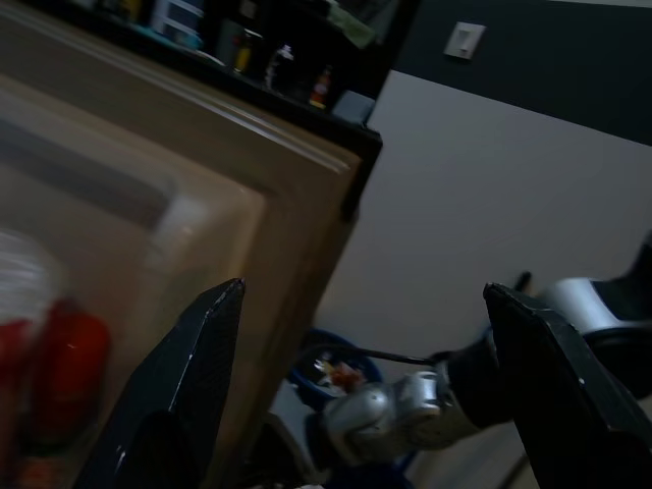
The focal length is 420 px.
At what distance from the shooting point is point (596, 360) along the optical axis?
7.7cm

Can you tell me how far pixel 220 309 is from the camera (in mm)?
93

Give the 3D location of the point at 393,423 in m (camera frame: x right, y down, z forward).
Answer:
(0.050, 0.143, 0.324)

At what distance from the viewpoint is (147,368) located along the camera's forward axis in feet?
0.241

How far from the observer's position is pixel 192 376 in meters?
0.075

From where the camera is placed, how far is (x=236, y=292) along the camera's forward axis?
107mm

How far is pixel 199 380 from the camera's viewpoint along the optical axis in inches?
3.07

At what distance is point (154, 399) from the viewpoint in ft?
0.221

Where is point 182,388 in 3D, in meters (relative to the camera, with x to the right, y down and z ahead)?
(-0.025, 0.025, 0.071)

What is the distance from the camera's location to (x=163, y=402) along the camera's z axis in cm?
6.7

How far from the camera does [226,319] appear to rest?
98 mm

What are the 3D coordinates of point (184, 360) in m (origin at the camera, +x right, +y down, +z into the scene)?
(-0.026, 0.021, 0.074)
